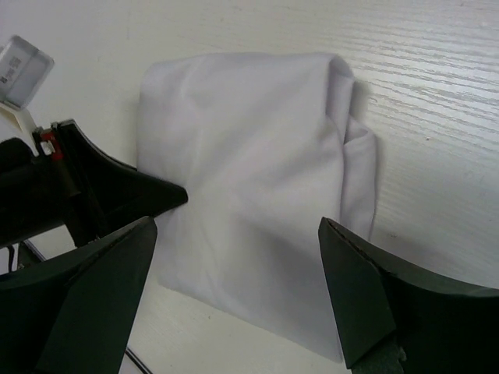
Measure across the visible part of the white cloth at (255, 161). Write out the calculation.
Real span: about 22.1 cm
Edges: (253, 323), (258, 54)
Span in pixels = sqrt((258 - 253)^2 + (323 - 54)^2) = 269 px
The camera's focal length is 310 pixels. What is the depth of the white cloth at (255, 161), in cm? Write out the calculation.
Distance = focal length * real span / span in pixels = 310 * 22.1 / 269 = 25.5 cm
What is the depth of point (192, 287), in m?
0.303
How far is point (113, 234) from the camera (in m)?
0.116
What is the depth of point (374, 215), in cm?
21.4
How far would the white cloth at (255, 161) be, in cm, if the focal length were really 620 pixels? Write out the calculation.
Distance = focal length * real span / span in pixels = 620 * 22.1 / 269 = 50.9 cm
